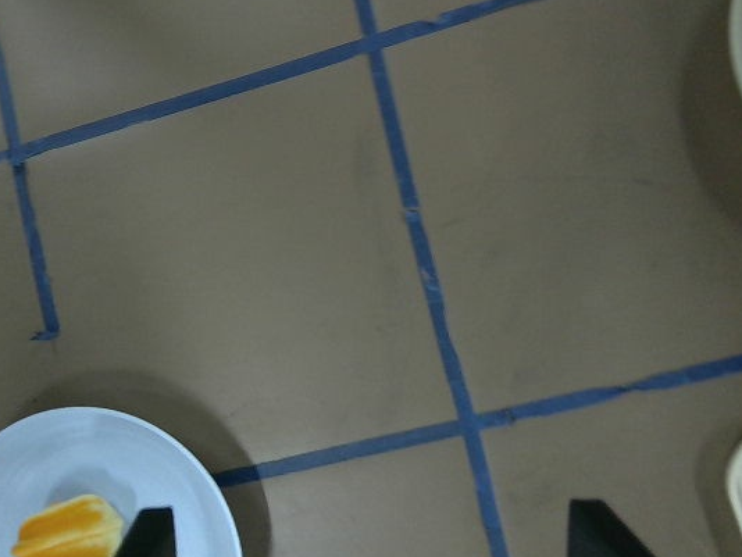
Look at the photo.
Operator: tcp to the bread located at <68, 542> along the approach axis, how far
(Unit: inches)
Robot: about 8.1 in
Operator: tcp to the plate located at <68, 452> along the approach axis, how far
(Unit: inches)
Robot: about 9.7 in
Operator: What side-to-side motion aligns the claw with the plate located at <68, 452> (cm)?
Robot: left by 17.4 cm
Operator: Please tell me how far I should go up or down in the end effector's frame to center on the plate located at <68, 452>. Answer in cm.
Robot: down by 7.8 cm
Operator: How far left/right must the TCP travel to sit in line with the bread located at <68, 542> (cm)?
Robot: left by 16.0 cm
